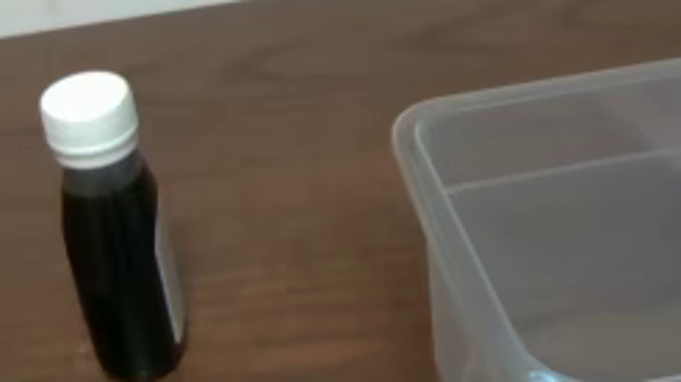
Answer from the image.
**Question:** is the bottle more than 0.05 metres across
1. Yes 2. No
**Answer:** 2. No

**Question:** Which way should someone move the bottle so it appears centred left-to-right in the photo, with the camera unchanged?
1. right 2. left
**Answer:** 1. right

